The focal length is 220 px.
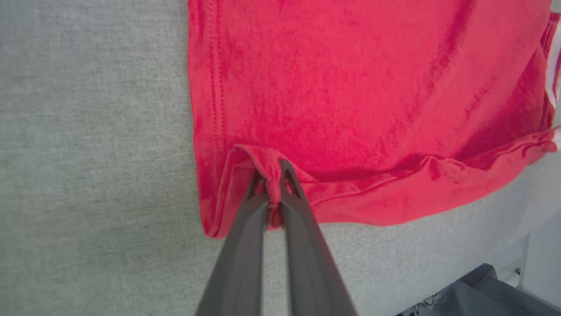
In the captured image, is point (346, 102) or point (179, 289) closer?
point (179, 289)

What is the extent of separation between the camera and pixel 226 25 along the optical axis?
0.116 meters

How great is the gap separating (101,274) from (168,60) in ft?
0.390

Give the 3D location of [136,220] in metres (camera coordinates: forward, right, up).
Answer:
(0.113, -0.075, -0.036)

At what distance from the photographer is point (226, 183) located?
120mm

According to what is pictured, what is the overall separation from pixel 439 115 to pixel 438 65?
4.1 centimetres

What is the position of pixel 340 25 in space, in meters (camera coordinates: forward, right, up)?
(0.140, 0.041, 0.085)

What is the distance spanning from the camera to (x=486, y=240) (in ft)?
0.749

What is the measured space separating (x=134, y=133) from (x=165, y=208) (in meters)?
0.043

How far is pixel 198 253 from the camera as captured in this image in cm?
12.6

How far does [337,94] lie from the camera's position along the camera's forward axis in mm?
147

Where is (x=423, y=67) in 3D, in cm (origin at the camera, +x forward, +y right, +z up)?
(17.0, 11.6, 6.9)

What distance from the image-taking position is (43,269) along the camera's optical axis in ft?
0.336

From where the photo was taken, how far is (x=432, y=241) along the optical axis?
0.631 feet

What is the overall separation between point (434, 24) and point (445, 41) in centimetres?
1.7

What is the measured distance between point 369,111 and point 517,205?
24.7 cm

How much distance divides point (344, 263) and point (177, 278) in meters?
0.116

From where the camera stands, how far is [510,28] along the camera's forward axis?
197 millimetres

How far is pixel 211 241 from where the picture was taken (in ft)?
0.417

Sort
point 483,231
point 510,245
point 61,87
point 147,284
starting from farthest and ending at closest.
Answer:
1. point 510,245
2. point 483,231
3. point 147,284
4. point 61,87

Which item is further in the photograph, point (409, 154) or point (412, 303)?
point (412, 303)

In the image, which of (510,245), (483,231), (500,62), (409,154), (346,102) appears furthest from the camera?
(510,245)

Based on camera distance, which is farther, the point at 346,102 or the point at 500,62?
the point at 500,62
